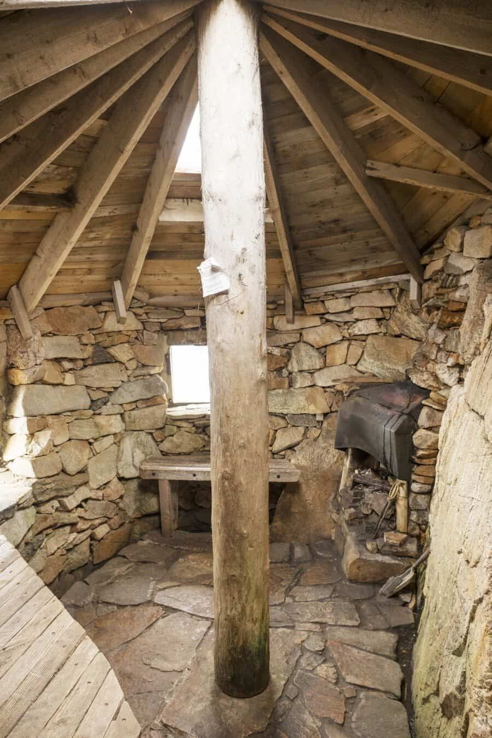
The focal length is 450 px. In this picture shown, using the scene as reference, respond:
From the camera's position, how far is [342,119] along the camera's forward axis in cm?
262

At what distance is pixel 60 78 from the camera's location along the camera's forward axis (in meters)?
1.84

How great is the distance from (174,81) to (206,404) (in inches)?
125

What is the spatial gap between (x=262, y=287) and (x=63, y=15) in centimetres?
119

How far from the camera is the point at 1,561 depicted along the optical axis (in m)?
2.08

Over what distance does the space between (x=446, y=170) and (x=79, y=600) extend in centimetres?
394

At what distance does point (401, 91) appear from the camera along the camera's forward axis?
88.3 inches

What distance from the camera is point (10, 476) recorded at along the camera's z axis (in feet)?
11.6

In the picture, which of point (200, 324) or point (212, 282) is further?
point (200, 324)

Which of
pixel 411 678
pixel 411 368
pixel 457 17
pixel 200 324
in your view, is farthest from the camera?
pixel 200 324

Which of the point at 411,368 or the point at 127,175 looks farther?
the point at 411,368

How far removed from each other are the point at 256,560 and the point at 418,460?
167 centimetres

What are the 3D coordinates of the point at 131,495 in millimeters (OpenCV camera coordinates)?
(-1091, 1200, 4289)

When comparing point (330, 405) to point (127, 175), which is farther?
point (330, 405)

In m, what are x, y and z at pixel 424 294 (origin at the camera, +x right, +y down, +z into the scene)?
(1.40, -0.58, 3.53)

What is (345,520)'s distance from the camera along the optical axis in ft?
12.2

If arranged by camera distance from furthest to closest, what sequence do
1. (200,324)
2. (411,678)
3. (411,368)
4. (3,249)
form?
1. (200,324)
2. (411,368)
3. (3,249)
4. (411,678)

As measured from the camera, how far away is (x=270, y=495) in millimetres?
4633

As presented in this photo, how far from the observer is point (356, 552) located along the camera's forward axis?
3.37 m

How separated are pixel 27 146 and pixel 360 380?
3003 millimetres

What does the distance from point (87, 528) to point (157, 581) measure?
32.9 inches

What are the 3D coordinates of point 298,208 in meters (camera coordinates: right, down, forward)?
(0.39, -1.19, 3.34)

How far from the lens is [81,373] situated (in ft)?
13.0
